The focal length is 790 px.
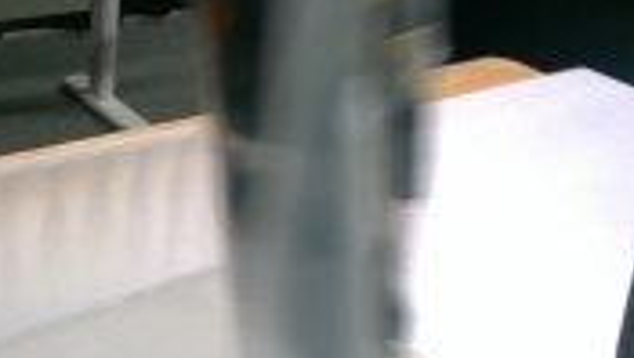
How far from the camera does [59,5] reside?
177.0cm

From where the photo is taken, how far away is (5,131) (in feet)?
5.767

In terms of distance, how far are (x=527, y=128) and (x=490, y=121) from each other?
2.4 centimetres

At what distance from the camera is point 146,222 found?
24.4cm

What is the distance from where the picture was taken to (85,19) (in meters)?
2.271

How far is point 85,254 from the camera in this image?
230 millimetres

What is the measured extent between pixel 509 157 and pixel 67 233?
0.344 meters

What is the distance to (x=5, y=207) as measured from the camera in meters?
0.207

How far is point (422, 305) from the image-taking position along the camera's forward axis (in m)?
0.350

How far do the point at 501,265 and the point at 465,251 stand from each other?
0.018 metres

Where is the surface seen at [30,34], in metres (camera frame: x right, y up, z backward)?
(-0.842, 0.424, -2.263)

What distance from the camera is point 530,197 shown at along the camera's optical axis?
46.7 cm

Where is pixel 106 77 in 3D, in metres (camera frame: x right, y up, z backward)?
(-0.511, 0.243, -1.878)

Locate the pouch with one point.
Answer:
(320, 265)

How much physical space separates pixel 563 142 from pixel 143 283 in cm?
37.4
